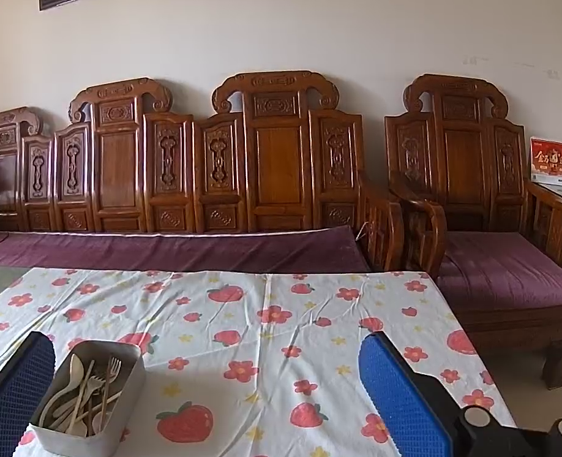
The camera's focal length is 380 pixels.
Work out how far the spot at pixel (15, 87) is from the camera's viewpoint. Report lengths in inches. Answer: 59.8 inches from the camera.
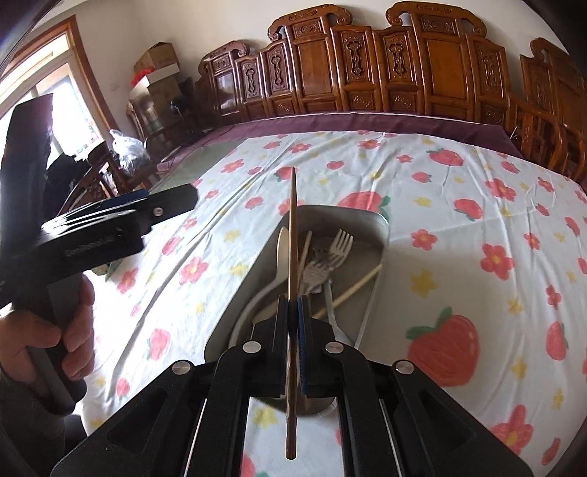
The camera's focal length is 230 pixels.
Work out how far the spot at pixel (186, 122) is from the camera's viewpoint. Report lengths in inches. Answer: 55.5 inches from the camera.
